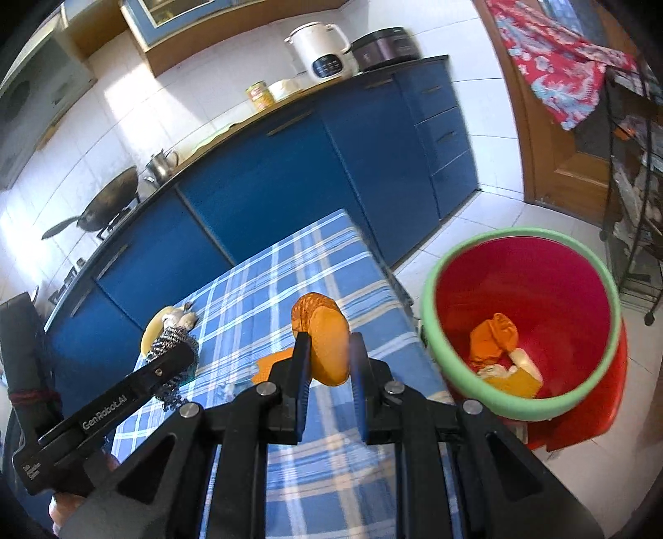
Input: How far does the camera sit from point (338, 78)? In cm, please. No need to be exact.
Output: around 64 cm
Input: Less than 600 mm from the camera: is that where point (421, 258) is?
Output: nope
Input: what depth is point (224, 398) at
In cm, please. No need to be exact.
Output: around 24 cm
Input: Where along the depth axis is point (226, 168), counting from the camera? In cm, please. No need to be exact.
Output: around 62 cm
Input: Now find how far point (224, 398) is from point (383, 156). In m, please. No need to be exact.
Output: around 0.89 m
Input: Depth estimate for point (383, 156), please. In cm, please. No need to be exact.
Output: around 85 cm
